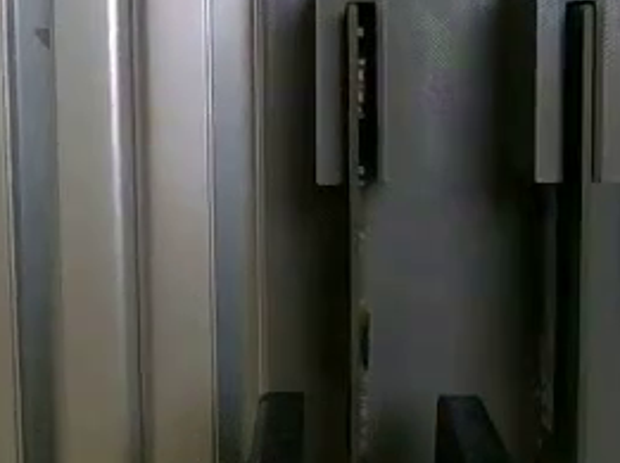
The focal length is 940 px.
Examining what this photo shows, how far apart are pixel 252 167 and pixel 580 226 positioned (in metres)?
0.064

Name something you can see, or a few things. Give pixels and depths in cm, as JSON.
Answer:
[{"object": "ram", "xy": [362, 264], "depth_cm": 16.9}, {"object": "grey holder", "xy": [464, 51], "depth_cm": 17.4}]

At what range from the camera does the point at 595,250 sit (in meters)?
0.180

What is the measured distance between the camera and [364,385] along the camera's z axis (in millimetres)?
177

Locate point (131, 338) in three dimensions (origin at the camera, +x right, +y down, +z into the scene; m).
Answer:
(-0.036, 0.021, 0.190)

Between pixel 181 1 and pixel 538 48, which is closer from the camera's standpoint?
pixel 538 48

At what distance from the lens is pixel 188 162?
185 millimetres

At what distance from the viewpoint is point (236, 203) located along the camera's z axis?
0.187 m

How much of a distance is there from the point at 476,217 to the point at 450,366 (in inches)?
1.16

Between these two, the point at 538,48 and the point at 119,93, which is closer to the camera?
the point at 538,48

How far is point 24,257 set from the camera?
189mm

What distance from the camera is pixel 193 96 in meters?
0.183

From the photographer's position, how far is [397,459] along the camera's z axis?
18.6 centimetres

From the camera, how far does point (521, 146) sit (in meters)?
0.164

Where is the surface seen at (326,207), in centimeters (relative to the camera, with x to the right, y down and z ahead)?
(0.3, -0.5, 18.1)

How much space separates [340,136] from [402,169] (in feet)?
0.080

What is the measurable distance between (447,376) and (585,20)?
73mm
